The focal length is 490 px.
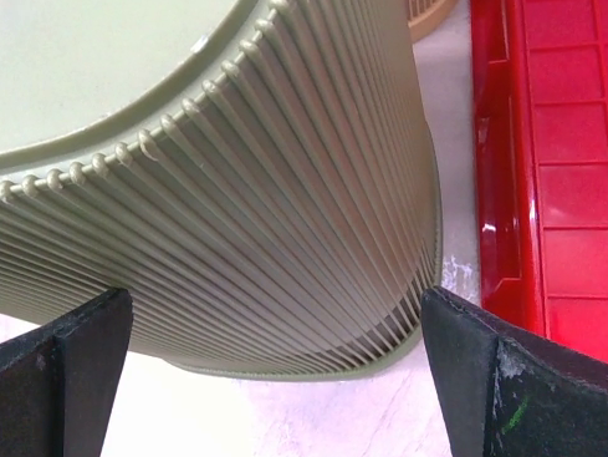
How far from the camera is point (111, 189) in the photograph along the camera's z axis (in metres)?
0.097

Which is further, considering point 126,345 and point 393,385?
point 393,385

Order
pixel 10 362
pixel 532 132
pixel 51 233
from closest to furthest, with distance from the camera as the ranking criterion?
pixel 10 362 < pixel 51 233 < pixel 532 132

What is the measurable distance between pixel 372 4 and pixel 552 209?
195mm

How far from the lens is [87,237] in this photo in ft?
0.370

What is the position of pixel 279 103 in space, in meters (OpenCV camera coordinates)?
(-0.005, -0.026, 0.102)

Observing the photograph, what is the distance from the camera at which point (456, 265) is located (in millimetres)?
356

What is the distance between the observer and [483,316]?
0.116 m

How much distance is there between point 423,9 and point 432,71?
0.049m

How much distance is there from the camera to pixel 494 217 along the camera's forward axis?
0.339m

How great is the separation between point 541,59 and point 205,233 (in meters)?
0.276

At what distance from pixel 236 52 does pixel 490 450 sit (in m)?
0.095

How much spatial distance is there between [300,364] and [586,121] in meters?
0.217

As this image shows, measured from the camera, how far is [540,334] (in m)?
0.259

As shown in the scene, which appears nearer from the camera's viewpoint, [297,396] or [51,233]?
[51,233]

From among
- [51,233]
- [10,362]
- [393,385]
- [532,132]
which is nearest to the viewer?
[10,362]

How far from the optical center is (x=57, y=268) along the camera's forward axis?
12.6cm

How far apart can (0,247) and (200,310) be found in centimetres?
6.7

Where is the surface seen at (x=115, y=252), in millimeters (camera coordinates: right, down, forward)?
(-48, 6, 121)

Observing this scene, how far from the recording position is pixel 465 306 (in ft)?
0.408

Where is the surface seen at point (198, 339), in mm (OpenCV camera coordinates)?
(-43, 45, 195)

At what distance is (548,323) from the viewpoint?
10.16 inches

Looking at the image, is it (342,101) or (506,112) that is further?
(506,112)
